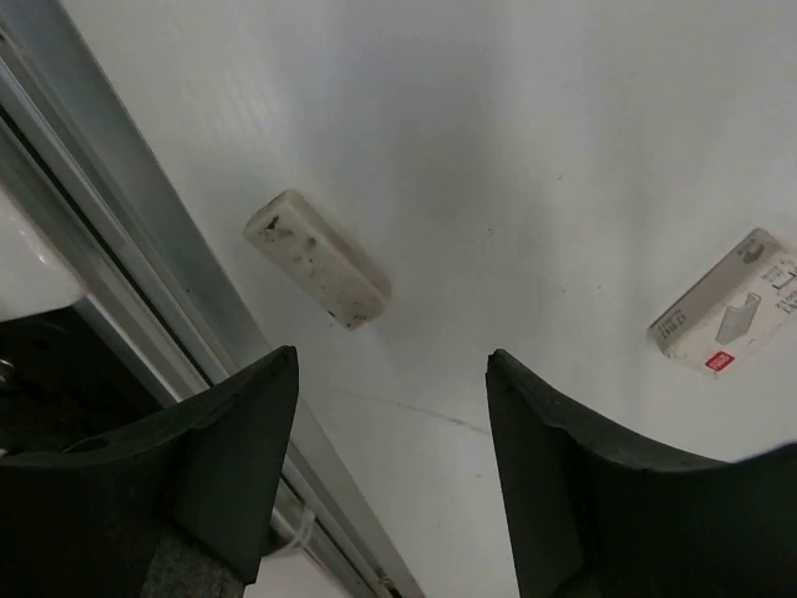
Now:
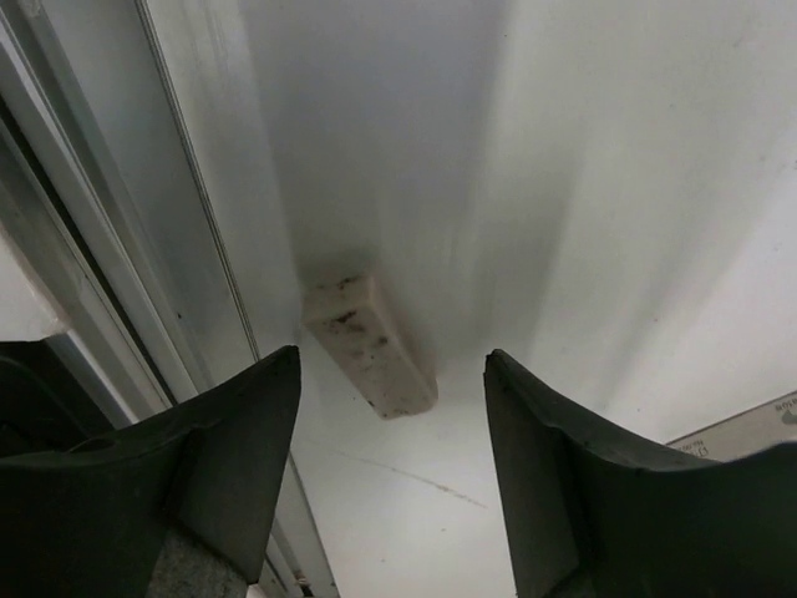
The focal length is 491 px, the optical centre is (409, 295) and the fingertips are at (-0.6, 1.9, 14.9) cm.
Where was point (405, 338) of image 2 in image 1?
[334, 237]
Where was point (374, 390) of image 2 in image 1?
[327, 298]
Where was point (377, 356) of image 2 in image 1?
[315, 259]
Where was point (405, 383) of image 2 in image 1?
[351, 284]
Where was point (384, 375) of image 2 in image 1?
[328, 279]
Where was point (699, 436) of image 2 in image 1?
[678, 305]
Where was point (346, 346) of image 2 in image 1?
[286, 253]
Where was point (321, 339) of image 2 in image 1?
[263, 249]
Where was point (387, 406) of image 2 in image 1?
[346, 314]
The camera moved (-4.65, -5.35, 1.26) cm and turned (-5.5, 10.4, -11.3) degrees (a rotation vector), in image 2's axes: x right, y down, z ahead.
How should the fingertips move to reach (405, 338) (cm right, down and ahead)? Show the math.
Same point in image 1: (334, 237)
Lens distortion: small
With the camera's turn undone = (334, 237) rotated by (5.5, -10.4, 11.3) degrees = (256, 161)
Shift in y = 161 - 338 = -177 px
Pixels from centre = 161 - 295 = -134 px
Depth = (focal length * move down - pixels from centre * move ahead) / shift = (491 * (-5.35) - (-134) * 1.26) / (-177) = (-2626.85 - (-168.84)) / (-177) = -2458.01 / (-177) = 13.9 cm
Right of the camera = (x - centre x) * depth / focal length = (405 - 409) * 13.9 / 491 = -0.1 cm
Down from the camera = (y - centre y) * depth / focal length = (338 - 295) * 13.9 / 491 = 1.2 cm
From the fingertips = (right, down, depth) - fingertips = (-0.1, 1.2, 13.9) - (-0.6, 1.9, 14.9) = (0.5, -0.7, -1.0) cm
Would closing now pinch that exact spot? maybe
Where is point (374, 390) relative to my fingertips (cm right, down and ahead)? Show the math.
Same point in image 1: (327, 298)
Lens distortion: small
With the camera's turn undone = (327, 298) rotated by (5.5, -10.4, 11.3) degrees = (237, 224)
Shift in y = 224 - 390 = -166 px
Pixels from centre = 224 - 295 = -71 px
Depth = (focal length * move down - pixels from centre * move ahead) / shift = (491 * (-5.35) - (-71) * 1.26) / (-166) = (-2626.85 - (-89.46)) / (-166) = -2537.39 / (-166) = 15.3 cm
Right of the camera = (x - centre x) * depth / focal length = (374 - 409) * 15.3 / 491 = -1.1 cm
Down from the camera = (y - centre y) * depth / focal length = (390 - 295) * 15.3 / 491 = 3.0 cm
From the fingertips = (right, down, depth) - fingertips = (-1.1, 3.0, 15.3) - (-0.6, 1.9, 14.9) = (-0.5, 1.1, 0.4) cm
Would closing now pinch that exact spot? yes
